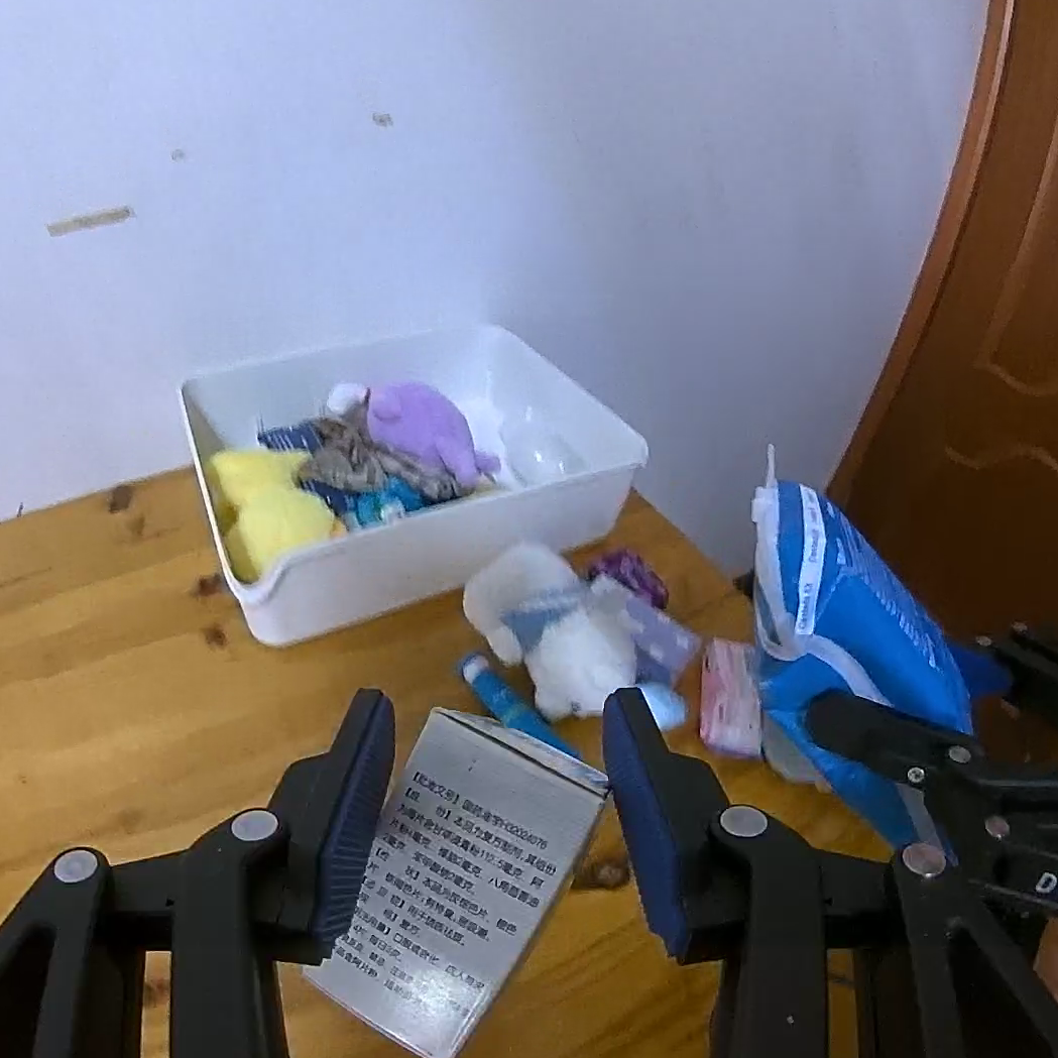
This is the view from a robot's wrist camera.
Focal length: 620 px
Judging by the image, how wide do you think the purple plush at pixel x=410, y=417 is?
Approximately 5.2 cm
Where along the depth axis is the purple plush at pixel x=410, y=417, counting from the camera?
Approximately 45.4 cm
